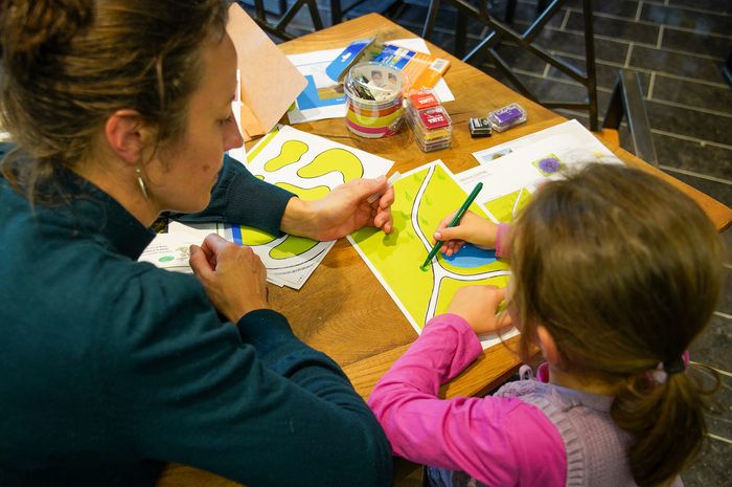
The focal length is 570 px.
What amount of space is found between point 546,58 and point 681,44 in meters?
1.63

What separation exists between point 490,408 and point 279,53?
883 mm

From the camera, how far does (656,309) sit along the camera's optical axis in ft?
2.14

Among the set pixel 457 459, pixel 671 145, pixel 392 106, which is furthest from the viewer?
pixel 671 145

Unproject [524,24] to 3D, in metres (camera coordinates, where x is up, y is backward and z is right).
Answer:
(1.21, -3.15, 0.88)

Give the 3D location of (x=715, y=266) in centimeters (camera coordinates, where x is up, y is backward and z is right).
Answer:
(-3, -67, 41)

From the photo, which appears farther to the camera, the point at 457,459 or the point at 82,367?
the point at 457,459

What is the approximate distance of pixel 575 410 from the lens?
772 mm

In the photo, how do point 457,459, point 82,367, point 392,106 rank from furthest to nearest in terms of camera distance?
point 392,106 > point 457,459 > point 82,367

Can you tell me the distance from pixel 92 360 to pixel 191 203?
1.06 ft

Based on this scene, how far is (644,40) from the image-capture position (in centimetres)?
304

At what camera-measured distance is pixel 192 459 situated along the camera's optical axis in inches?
26.3

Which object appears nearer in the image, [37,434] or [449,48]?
[37,434]

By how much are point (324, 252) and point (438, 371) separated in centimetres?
32

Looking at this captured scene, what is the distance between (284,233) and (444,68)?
628 mm

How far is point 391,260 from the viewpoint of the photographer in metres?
1.03

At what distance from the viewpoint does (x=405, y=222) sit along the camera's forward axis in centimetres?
109

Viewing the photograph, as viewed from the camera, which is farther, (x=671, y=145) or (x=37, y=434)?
(x=671, y=145)

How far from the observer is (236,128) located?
0.90 meters

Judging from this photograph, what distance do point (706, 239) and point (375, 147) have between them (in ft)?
2.36

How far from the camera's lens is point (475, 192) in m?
1.08

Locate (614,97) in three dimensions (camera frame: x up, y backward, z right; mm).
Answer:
(408, -1599, 697)

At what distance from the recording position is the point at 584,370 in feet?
2.47
